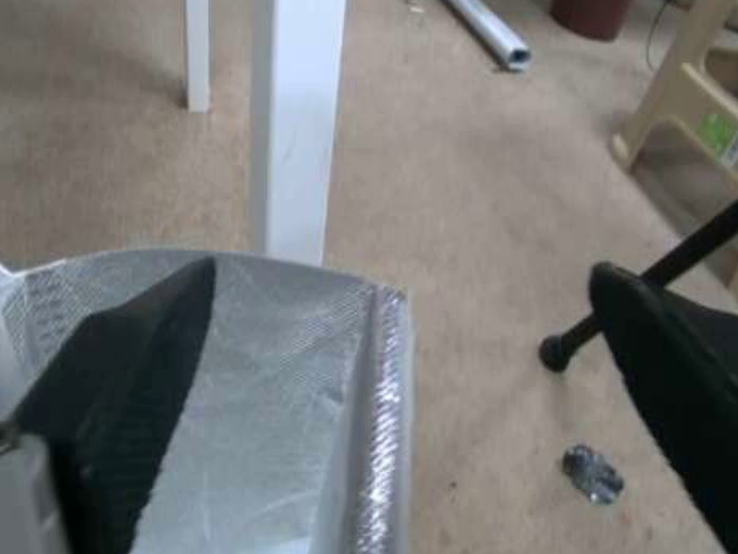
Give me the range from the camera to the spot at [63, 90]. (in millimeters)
717 millimeters.
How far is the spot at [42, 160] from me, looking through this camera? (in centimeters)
60.9 centimeters.
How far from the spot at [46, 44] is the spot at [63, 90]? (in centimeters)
12.3 centimeters.
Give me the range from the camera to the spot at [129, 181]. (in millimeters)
609 millimeters.
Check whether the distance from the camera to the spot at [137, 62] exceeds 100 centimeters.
No.
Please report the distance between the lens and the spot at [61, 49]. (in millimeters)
786 millimeters.
